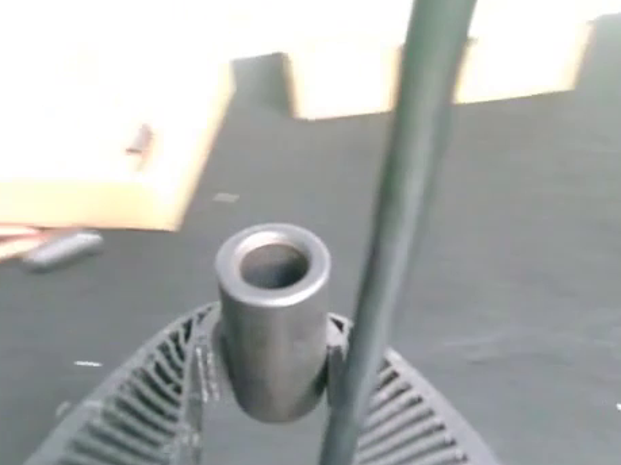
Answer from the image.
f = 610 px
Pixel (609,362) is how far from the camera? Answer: approx. 29.0 centimeters
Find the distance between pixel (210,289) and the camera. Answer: approx. 34.7 centimeters
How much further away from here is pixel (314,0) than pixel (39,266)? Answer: approx. 12.6 centimeters
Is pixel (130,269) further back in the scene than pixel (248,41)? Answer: no
